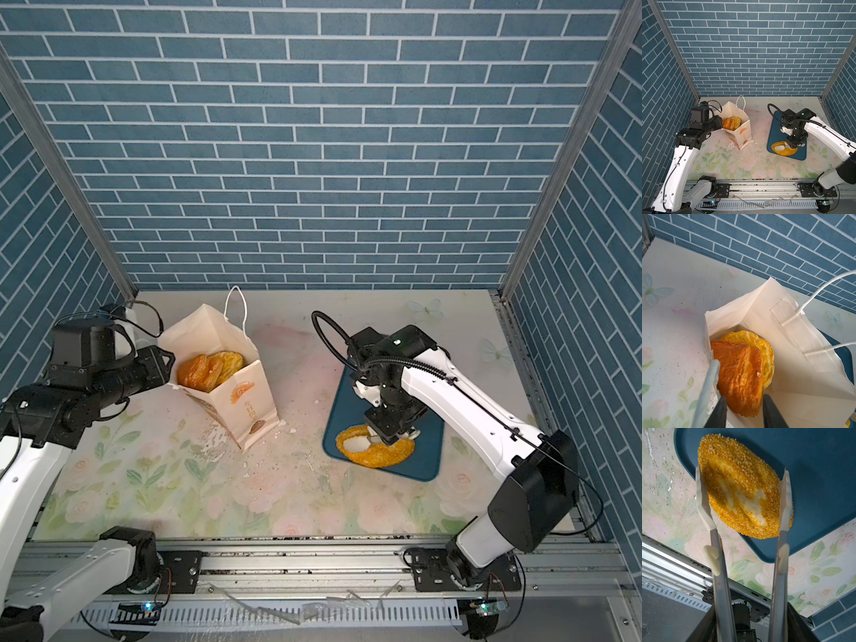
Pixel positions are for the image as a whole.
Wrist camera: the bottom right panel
Where is the seeded loaf at <742, 492> relative to my fingertips, in my own frame? Answer in mm. Format: JSON Positive means right and up and forward.

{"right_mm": -7, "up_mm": 70, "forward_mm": 92}

Would the blue tray at <835, 474> remain out ahead of the end effector after it moves 300 mm forward? Format: JSON

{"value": false}

How far up or down in the gripper frame must the TCP shift to be aligned with the blue tray at <835, 474>? Answer in mm. Format: JSON Use signs: + is up.

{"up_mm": 89}

Where is the blue tray at <835, 474> left-right relative to the gripper fingers, and how far? Answer in mm. Format: JSON Count right as positive.

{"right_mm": 141}

